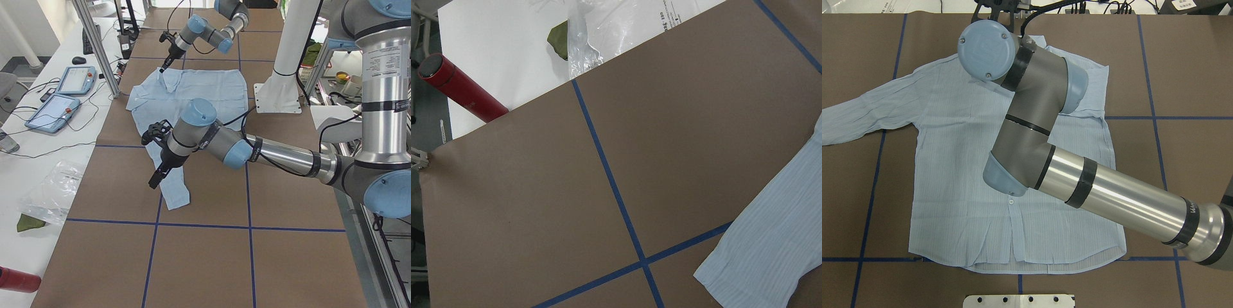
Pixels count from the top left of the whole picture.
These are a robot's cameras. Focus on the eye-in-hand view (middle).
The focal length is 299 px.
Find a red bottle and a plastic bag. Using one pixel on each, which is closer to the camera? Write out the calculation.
Red bottle: at (459, 87), depth ≈ 63.9 cm
Plastic bag: at (581, 33), depth ≈ 76.3 cm
Depths: 63.9 < 76.3
Closer to the camera: red bottle
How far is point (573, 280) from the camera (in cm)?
48.9
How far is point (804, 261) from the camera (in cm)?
40.7
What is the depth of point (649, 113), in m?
0.56
